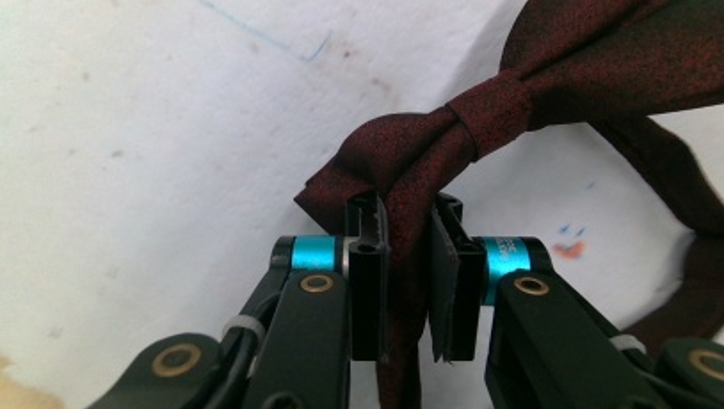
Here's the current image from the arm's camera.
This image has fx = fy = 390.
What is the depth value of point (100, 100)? 13.7 cm.
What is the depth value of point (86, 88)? 13.8 cm.
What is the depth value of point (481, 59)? 13.0 cm.
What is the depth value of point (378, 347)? 7.9 cm.
